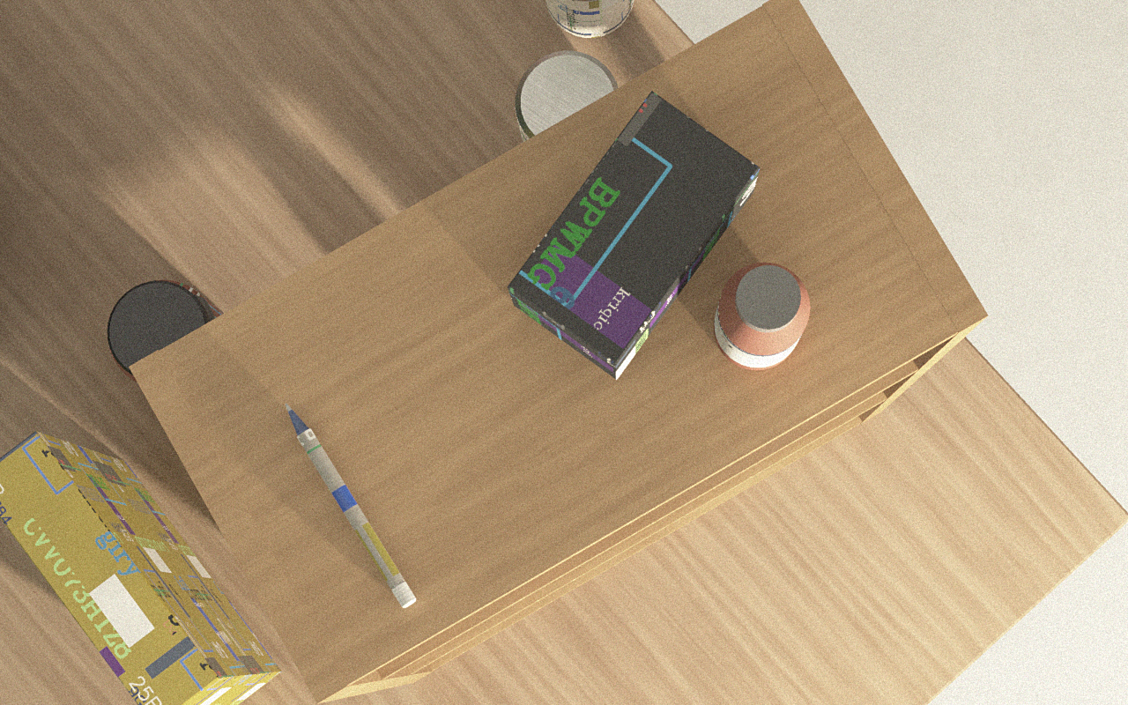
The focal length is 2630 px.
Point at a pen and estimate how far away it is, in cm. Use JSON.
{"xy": [352, 511], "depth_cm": 132.5}
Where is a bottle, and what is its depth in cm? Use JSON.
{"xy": [760, 315], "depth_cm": 121.5}
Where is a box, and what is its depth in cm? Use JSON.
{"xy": [634, 234], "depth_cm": 126.9}
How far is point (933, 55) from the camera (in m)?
2.660
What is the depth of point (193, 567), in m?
1.858
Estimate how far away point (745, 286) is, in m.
1.217
